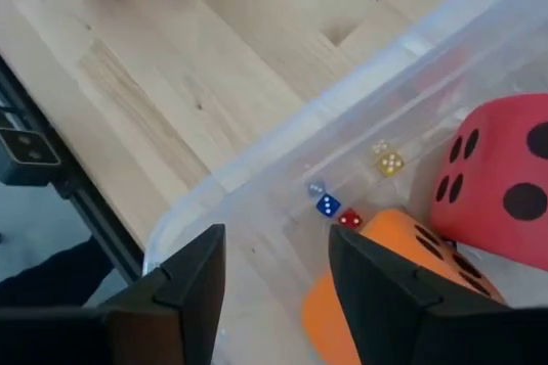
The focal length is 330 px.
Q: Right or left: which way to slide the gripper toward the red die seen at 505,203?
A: right
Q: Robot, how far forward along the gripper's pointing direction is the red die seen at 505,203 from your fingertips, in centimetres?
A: 4
